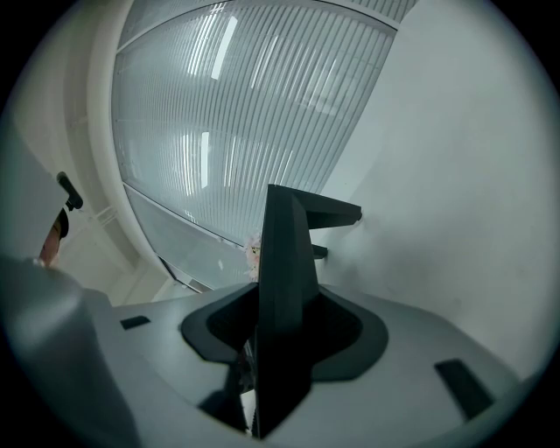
### Which has the larger depth value, the spot at (351, 255) or the spot at (308, 105)?
the spot at (308, 105)

### Do you think the spot at (220, 201) or the spot at (346, 134) is closer to the camera?
the spot at (346, 134)

### How far apart, point to point, are the spot at (308, 105) and the spot at (351, 255)?
around 41.2 cm

### How far apart, point to point, are the spot at (344, 142) and the spot at (274, 102)?
around 24.7 cm

### Estimate the distance that separates the spot at (220, 201) and the spot at (346, 134).
around 56.9 cm

### Estimate depth: the spot at (344, 142).
around 34.9 cm

### What is the depth value of the spot at (384, 203)?
around 13.4 cm

